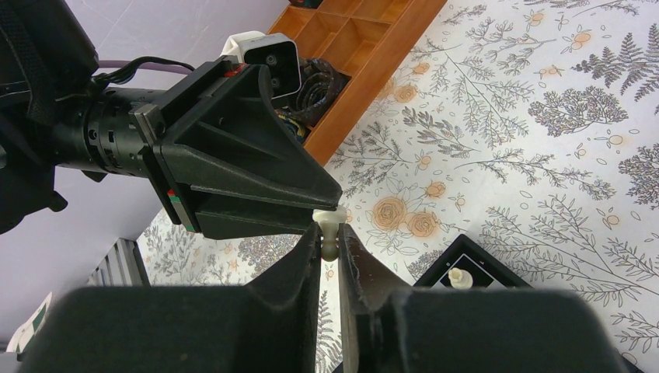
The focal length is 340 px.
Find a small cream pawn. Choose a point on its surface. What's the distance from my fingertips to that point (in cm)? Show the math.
Where the fingertips would meet: at (330, 231), depth ≈ 14.9 cm
Small cream pawn: at (328, 219), depth ≈ 14.9 cm
Ahead = object depth - fingertip depth = 14.9 - 14.9 = 0.0 cm
Right of the fingertips ≈ -0.1 cm
Down from the fingertips ≈ -0.5 cm
Straight-line distance = sqrt(ahead^2 + right^2 + down^2) = sqrt(0.0^2 + (-0.1)^2 + (-0.5)^2) = 0.5 cm
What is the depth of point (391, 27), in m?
0.414
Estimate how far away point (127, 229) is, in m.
0.658
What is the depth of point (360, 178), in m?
0.407
